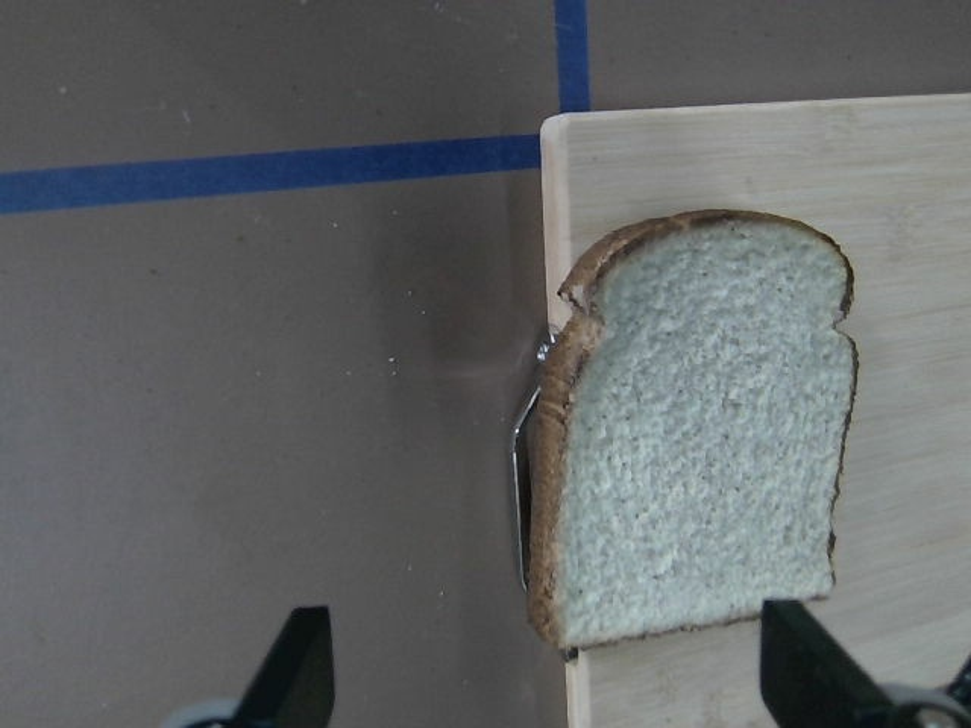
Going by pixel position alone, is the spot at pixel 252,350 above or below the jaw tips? above
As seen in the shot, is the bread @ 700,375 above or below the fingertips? above
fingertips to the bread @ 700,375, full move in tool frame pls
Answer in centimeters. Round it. right by 5 cm, up by 5 cm and forward by 6 cm
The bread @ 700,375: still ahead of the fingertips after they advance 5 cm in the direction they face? yes
